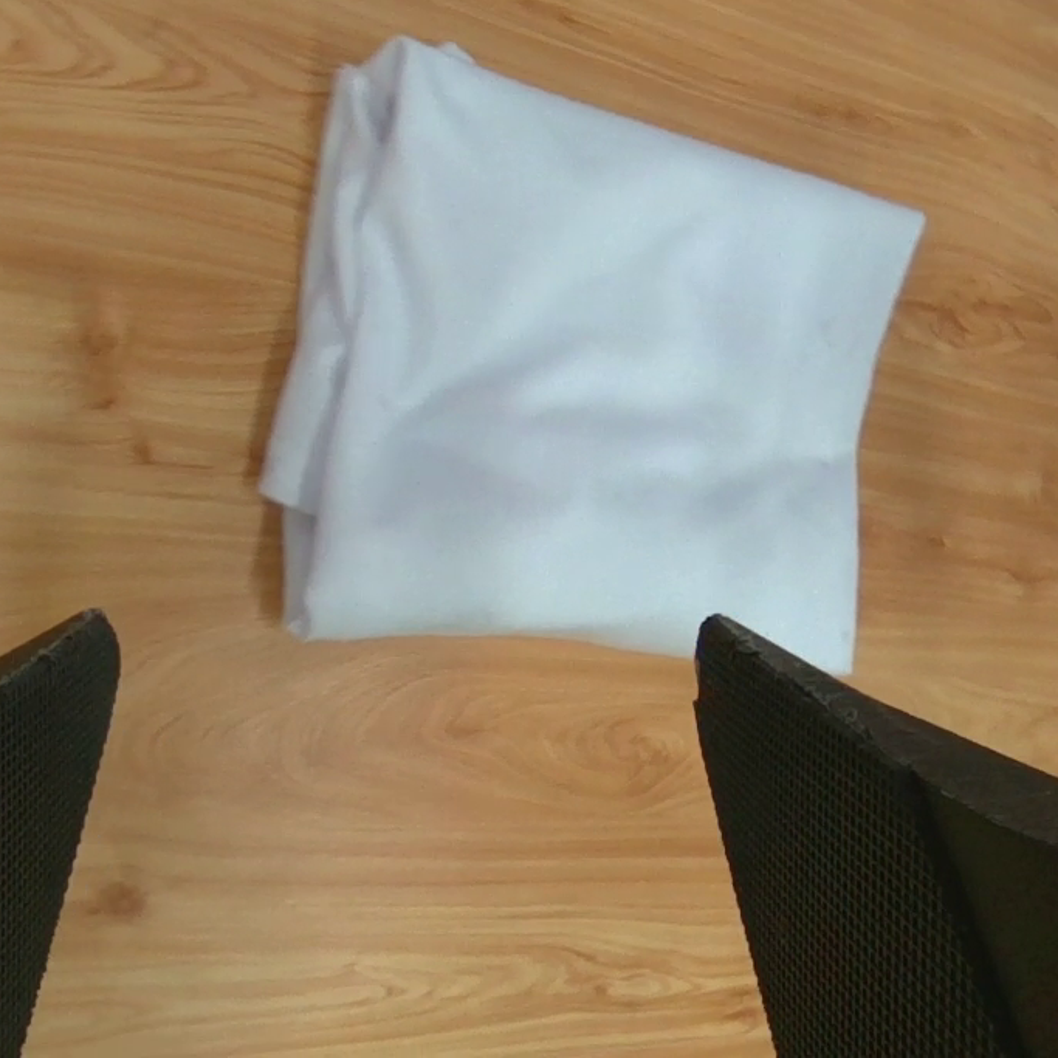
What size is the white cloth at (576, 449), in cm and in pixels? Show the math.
True size ~ 18.0 cm
Edge pixels: (546, 634), (630, 119)
Size in the image = sqrt((630 - 546)**2 + (634 - 119)**2) = 522 px
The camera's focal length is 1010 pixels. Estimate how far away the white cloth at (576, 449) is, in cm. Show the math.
Distance = focal length * true size / size in the image = 1010 * 18.0 / 522 = 34.8 cm
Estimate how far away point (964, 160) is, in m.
0.462
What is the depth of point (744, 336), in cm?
37.0
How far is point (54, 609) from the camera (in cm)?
30.9
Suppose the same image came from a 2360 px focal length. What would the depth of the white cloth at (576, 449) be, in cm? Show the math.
Distance = focal length * true size / size in the image = 2360 * 18.0 / 522 = 81.4 cm
